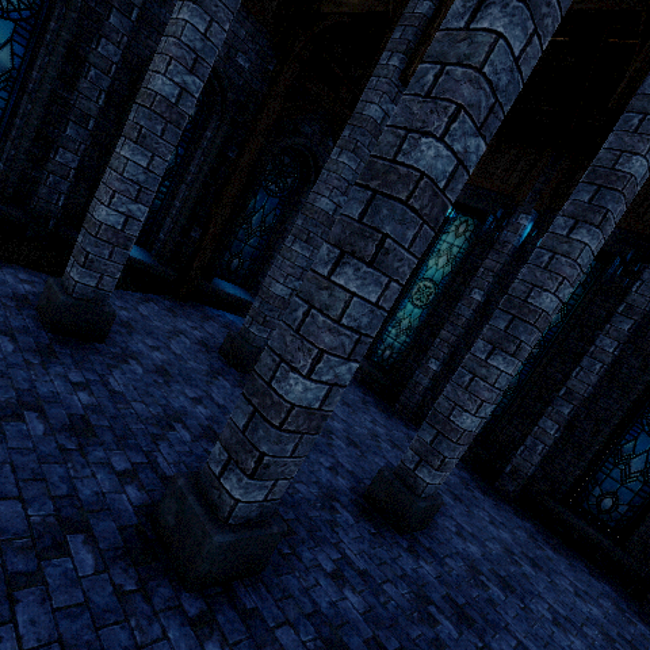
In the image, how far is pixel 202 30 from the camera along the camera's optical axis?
523cm

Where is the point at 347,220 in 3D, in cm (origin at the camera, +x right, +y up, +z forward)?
(15, 67, 288)

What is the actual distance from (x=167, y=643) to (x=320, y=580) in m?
1.56

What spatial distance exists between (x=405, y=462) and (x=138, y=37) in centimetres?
844

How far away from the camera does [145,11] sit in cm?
796

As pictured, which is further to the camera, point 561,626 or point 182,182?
point 182,182

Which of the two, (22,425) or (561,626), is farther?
(561,626)

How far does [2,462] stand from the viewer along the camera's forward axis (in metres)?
3.14

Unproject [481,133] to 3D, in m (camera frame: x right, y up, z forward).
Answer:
(0.97, 1.17, 2.79)

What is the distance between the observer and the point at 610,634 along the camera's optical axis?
18.3 feet

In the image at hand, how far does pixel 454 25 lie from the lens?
2.73 metres

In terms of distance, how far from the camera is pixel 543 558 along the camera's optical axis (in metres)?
6.91

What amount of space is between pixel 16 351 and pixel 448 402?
494cm

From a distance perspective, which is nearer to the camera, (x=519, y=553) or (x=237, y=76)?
(x=519, y=553)

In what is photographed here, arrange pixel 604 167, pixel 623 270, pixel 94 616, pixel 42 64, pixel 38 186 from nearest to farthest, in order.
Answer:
pixel 94 616
pixel 604 167
pixel 42 64
pixel 38 186
pixel 623 270

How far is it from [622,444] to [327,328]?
27.4 ft

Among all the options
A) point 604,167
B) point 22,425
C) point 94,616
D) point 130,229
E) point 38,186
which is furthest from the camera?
point 38,186

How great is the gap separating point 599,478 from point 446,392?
5.45 metres

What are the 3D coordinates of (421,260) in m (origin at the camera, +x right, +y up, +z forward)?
(2.68, 1.72, 12.16)

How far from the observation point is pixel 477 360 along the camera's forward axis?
17.1ft

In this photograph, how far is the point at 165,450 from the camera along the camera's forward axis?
4353mm

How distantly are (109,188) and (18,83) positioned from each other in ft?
13.5

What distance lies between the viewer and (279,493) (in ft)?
10.4
